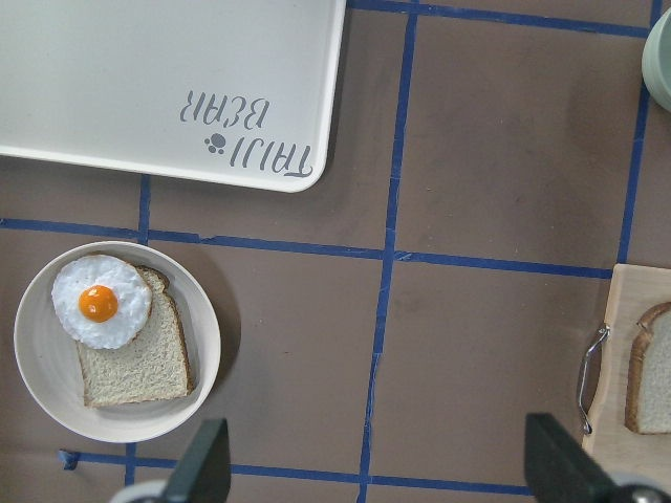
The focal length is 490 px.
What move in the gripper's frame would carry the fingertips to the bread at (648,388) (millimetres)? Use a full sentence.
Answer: Move the gripper 294 millimetres to the right, 112 millimetres down and 310 millimetres forward.
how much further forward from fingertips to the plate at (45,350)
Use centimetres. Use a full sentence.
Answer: The remaining forward travel before the fingers are even with the plate at (45,350) is 31.2 centimetres.
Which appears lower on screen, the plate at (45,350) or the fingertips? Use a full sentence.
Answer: The fingertips are lower in the picture.
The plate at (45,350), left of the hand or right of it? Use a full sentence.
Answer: To line up with the plate at (45,350), the gripper must shift left.
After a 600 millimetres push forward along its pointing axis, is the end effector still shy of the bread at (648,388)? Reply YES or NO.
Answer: NO
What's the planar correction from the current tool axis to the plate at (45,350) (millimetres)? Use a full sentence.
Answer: Move the gripper 301 millimetres to the left and 75 millimetres down.
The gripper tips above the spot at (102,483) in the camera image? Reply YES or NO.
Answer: YES.
